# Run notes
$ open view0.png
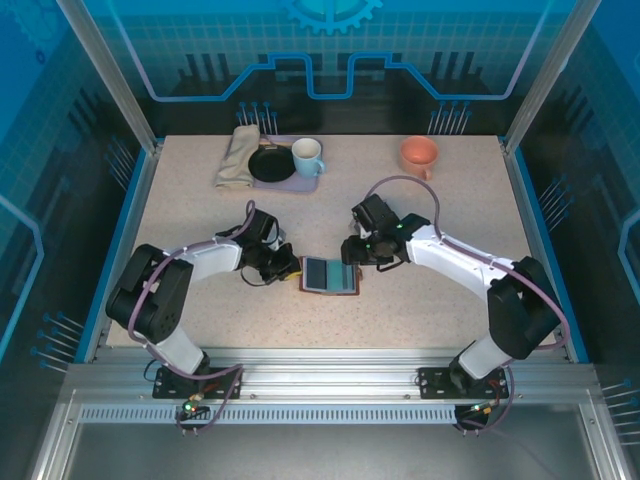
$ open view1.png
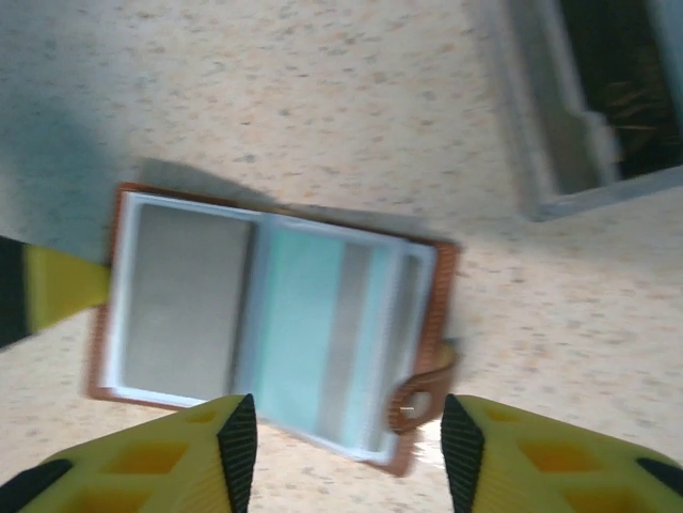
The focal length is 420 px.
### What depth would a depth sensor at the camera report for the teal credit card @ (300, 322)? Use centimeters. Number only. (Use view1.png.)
17.9

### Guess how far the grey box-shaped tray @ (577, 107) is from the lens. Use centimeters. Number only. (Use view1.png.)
12.2

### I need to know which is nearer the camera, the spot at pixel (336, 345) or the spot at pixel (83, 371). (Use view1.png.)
spot at pixel (336, 345)

